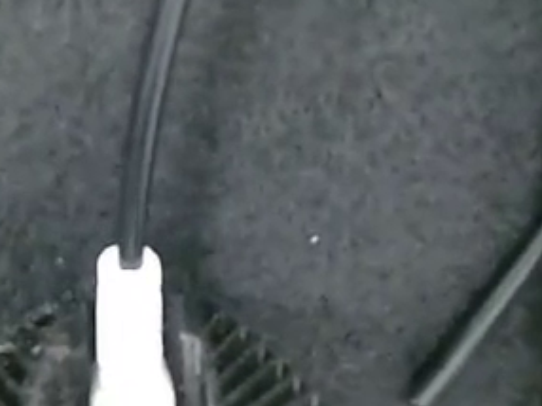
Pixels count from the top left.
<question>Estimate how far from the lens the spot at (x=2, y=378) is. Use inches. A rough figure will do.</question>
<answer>Approximately 4 in.</answer>
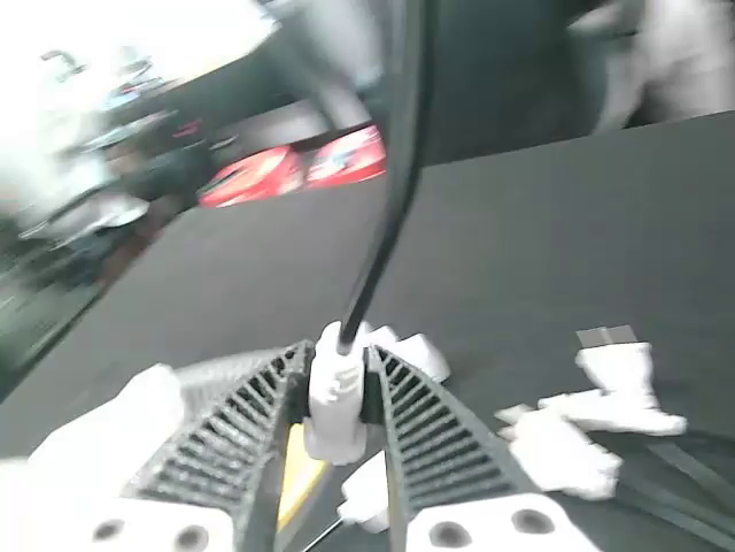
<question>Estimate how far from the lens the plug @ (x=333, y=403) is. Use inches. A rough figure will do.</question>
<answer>Approximately 5 in.</answer>
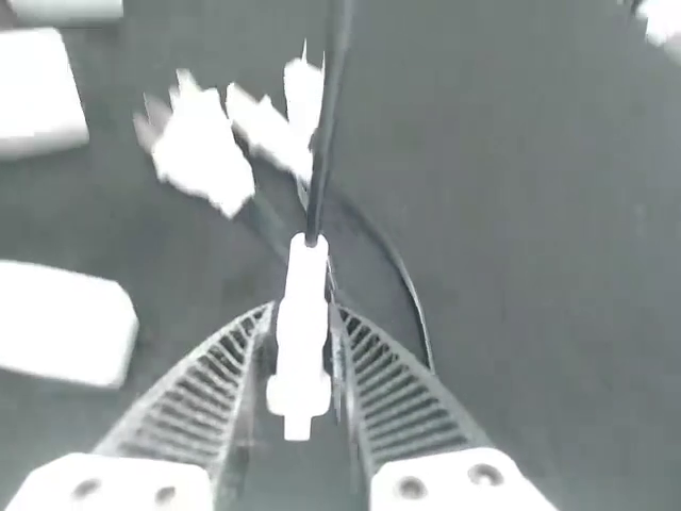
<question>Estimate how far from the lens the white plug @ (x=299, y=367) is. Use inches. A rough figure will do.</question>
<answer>Approximately 4 in.</answer>
